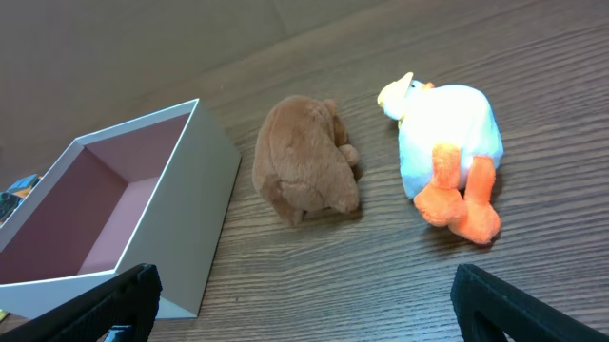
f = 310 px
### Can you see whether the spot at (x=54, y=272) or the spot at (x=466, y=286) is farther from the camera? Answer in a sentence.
The spot at (x=54, y=272) lies farther out.

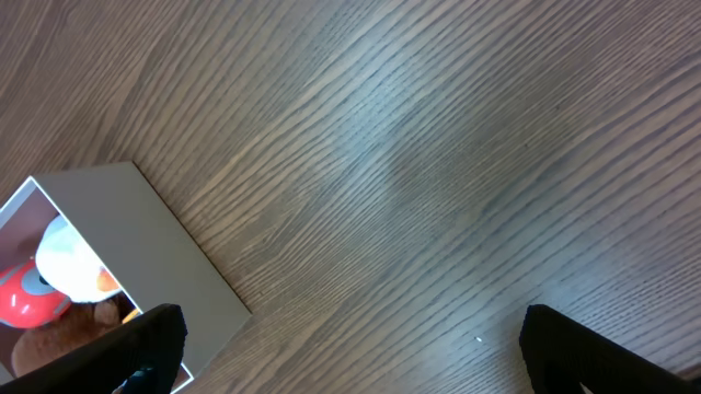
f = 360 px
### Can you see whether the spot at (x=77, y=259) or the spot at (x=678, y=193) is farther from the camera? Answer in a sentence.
The spot at (x=77, y=259) lies farther out.

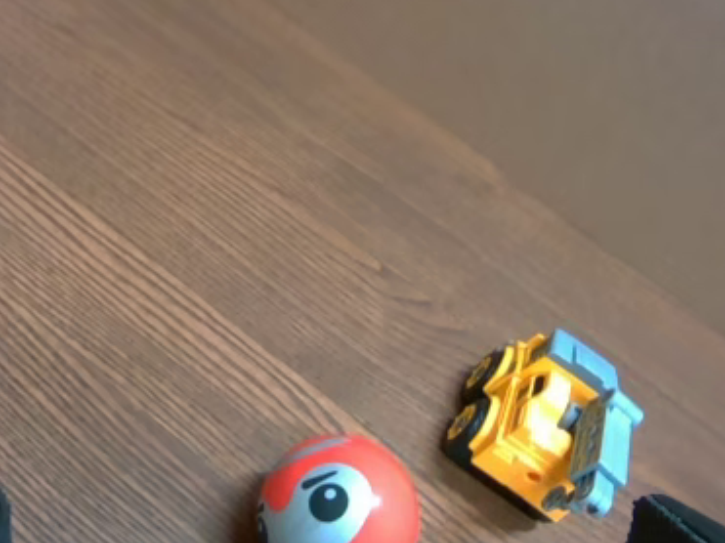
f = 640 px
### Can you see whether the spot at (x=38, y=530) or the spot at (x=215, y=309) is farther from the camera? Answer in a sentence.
The spot at (x=215, y=309) lies farther out.

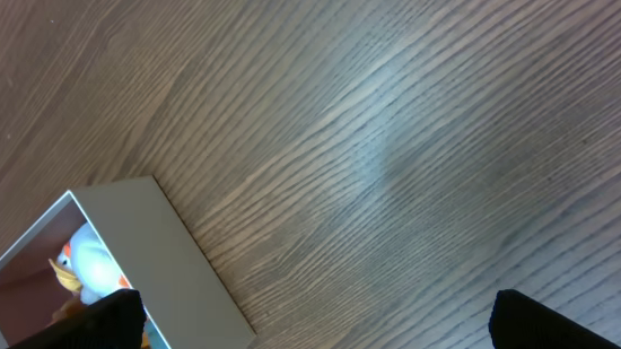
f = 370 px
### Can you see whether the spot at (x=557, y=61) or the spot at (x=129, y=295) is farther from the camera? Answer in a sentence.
The spot at (x=557, y=61) lies farther out.

